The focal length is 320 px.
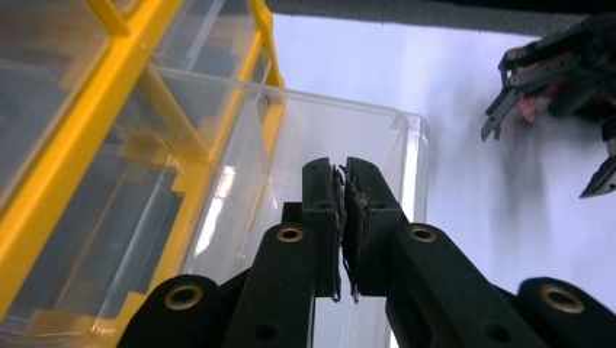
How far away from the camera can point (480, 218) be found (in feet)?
1.000

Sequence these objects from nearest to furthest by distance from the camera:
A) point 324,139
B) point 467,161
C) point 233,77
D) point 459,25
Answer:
point 324,139 → point 233,77 → point 467,161 → point 459,25

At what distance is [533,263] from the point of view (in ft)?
0.934

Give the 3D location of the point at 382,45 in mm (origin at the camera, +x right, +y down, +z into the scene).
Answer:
(97, -167, 408)

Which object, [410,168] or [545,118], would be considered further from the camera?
[545,118]

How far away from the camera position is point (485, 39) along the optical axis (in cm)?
40.3

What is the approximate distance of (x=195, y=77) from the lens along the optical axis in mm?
139

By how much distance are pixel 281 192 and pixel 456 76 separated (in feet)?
0.844

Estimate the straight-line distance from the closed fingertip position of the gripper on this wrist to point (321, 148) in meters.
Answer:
0.060

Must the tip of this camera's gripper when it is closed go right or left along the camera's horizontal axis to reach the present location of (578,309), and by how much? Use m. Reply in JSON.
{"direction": "right", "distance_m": 0.037}

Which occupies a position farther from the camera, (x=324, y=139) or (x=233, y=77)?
(x=233, y=77)

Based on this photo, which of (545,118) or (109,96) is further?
(545,118)

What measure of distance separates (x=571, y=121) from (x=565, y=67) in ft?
0.470

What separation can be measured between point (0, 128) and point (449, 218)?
1.043 ft

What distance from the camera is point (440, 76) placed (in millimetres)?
382

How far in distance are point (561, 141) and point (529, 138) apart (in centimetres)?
3.3

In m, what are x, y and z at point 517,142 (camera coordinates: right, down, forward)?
(0.227, -0.034, 0.339)

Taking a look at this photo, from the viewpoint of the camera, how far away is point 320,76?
0.391m

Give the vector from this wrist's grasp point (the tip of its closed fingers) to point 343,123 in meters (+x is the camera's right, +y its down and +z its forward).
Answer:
(0.007, -0.030, 0.031)

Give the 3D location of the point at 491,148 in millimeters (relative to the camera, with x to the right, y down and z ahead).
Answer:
(197, -28, 337)

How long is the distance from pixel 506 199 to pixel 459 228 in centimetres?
6.0

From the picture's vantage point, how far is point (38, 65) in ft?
0.324

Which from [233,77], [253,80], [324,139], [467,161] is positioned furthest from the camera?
[467,161]

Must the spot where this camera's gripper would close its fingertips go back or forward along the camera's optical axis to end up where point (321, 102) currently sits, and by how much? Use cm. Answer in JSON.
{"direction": "forward", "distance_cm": 2.1}

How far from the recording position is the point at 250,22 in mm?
245

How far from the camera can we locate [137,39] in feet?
0.422

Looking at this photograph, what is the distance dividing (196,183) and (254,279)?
15.6 centimetres
